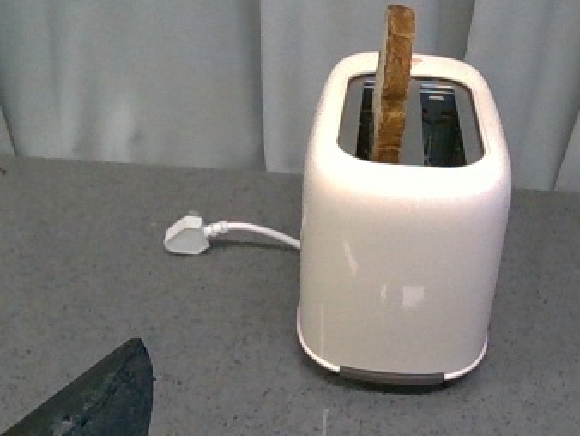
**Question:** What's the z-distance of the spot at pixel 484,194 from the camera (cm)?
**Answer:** 38.5 centimeters

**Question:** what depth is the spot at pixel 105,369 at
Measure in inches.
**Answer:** 3.6 inches

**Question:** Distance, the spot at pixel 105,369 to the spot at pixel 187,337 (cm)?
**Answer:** 43.3 centimeters

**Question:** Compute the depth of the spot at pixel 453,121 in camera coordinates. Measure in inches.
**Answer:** 19.2 inches

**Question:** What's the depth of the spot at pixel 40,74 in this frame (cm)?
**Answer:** 72.8 centimeters

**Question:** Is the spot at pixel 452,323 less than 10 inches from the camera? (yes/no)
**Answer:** no

